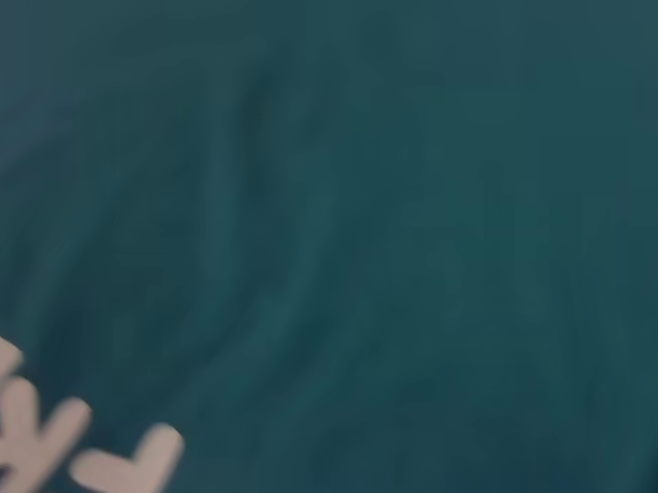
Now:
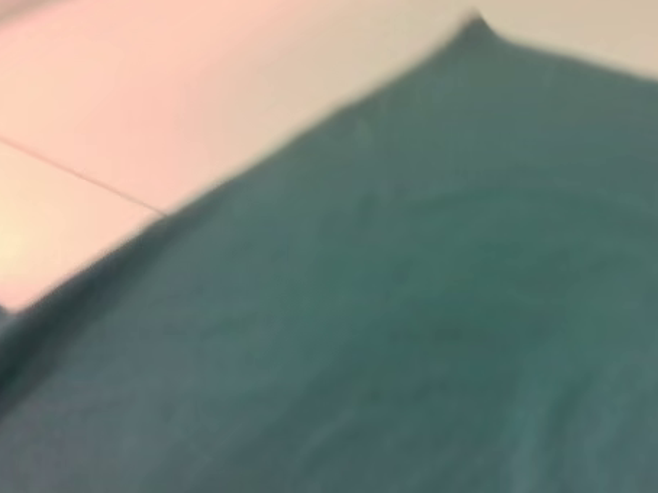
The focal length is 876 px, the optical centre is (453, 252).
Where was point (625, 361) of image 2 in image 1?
[314, 53]
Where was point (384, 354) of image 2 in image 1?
[69, 80]
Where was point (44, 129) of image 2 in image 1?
out of view
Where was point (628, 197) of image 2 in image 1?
out of view
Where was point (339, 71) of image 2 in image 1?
out of view
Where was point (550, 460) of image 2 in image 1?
[241, 151]
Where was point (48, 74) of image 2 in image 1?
out of view
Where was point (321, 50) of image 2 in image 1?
out of view
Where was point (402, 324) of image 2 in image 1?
[86, 48]
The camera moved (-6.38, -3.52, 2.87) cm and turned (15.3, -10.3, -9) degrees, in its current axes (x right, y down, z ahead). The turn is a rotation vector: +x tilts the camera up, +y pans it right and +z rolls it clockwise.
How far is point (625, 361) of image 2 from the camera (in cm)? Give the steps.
In image 1: (314, 53)
Lens distortion: small
Corrected for the turn = (314, 53) rotated by (-15.3, 10.3, 9) degrees = (488, 284)
Parallax in x = 488 - 625 = -137 px
Pixels from centre = 488 - 453 = 35 px
Depth = (focal length * move right - pixels from centre * move ahead) / parallax = (876 * (-6.38) - 35 * 2.87) / (-137) = (-5588.88 - 100.45) / (-137) = -5689.33 / (-137) = 41.5 cm
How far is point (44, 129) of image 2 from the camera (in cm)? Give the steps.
In image 1: out of view, so can't triangulate
Estimated depth ≈ 61.3 cm
